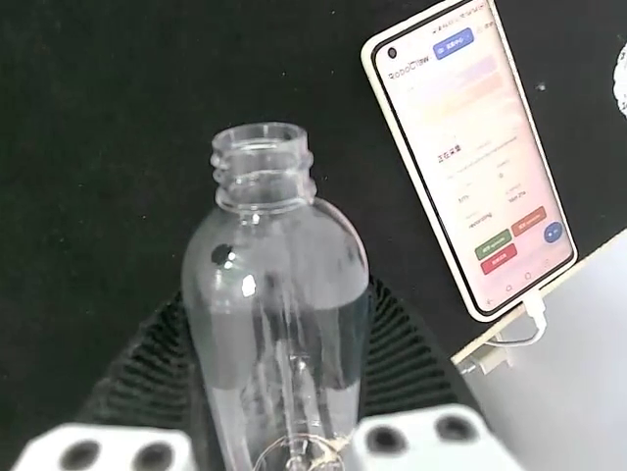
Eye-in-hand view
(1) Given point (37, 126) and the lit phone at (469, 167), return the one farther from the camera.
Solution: The lit phone at (469, 167).
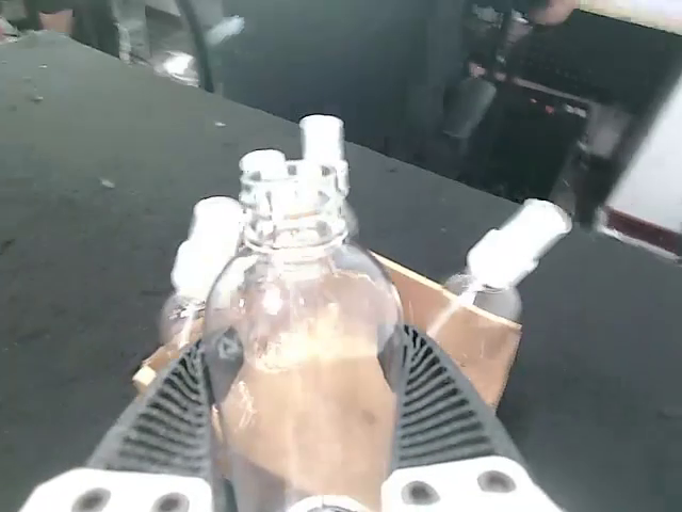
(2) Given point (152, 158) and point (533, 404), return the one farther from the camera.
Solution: Point (152, 158).
